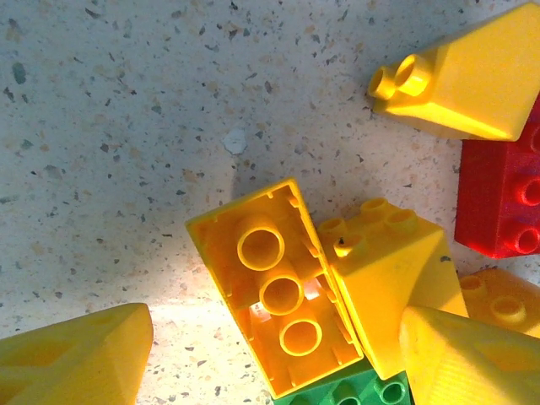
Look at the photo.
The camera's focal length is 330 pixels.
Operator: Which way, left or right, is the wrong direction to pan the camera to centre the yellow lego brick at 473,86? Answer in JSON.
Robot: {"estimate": "left"}
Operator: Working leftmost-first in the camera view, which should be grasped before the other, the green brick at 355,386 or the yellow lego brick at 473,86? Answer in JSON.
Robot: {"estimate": "the green brick"}
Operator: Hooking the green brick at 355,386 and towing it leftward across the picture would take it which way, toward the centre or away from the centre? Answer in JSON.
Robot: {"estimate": "toward the centre"}
